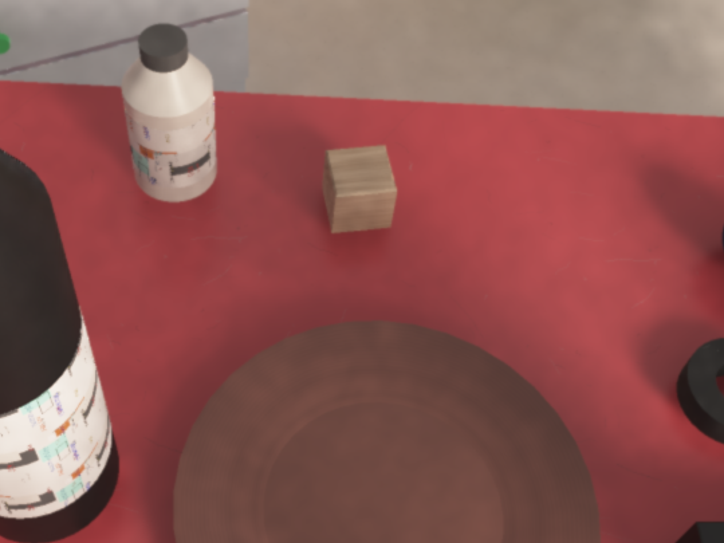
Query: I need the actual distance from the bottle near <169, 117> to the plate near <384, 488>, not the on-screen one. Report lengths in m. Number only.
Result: 0.262
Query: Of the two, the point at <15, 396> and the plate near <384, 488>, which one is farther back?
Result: plate near <384, 488>
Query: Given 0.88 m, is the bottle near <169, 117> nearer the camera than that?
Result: yes
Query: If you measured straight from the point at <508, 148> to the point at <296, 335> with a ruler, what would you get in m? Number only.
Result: 0.233
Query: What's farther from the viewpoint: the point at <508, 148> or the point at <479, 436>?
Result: point at <508, 148>
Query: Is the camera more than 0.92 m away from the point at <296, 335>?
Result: no
